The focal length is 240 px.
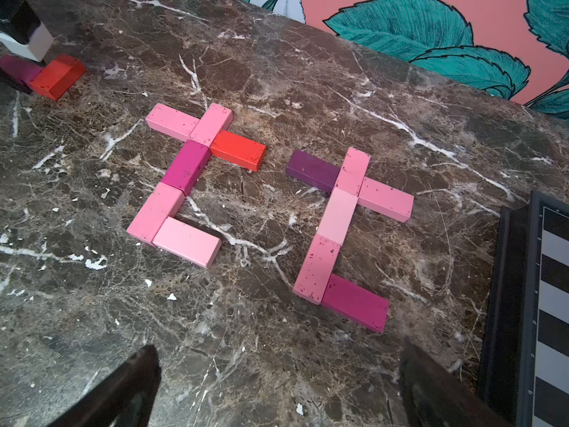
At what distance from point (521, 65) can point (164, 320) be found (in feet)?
1.920

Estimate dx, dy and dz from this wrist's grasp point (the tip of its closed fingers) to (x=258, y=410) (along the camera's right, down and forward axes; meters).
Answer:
(-0.020, 0.104, 0.105)

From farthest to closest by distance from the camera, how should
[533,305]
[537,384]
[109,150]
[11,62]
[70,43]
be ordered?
[70,43] → [11,62] → [109,150] → [533,305] → [537,384]

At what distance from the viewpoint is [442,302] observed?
0.252 metres

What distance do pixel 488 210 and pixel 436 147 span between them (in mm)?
98

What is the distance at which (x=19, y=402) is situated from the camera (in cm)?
18.4

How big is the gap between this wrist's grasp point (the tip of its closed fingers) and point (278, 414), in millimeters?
150

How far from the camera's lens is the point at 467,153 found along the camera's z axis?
33.6 cm

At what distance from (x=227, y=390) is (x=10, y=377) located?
0.182 metres

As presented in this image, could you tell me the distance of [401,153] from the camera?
12.80 inches

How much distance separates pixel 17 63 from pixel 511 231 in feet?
2.107

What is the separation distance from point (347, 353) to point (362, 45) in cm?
46.4

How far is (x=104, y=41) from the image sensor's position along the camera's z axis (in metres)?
0.356

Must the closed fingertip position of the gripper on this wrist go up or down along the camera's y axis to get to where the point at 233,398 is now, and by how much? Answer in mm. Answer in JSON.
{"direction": "down", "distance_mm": 95}

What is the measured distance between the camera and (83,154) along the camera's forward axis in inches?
11.00

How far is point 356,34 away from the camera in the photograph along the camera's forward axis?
432 millimetres

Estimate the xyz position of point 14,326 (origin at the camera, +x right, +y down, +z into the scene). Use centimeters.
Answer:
(-24.4, 9.4, 20.5)

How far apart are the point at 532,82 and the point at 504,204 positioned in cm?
22.8

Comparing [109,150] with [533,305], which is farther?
[109,150]

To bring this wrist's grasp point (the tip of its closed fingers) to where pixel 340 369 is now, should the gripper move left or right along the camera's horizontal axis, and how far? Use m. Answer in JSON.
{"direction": "right", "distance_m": 0.054}

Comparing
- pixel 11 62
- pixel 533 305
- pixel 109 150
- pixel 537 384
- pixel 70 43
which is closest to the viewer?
pixel 537 384

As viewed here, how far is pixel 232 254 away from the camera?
249 mm

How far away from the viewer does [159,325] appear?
217 mm

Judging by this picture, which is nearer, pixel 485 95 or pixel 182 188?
pixel 182 188

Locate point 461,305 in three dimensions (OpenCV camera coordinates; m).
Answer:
(0.184, 0.090, 0.253)

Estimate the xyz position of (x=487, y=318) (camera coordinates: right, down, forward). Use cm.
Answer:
(20.7, 10.1, 24.9)

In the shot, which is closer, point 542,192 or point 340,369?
point 340,369
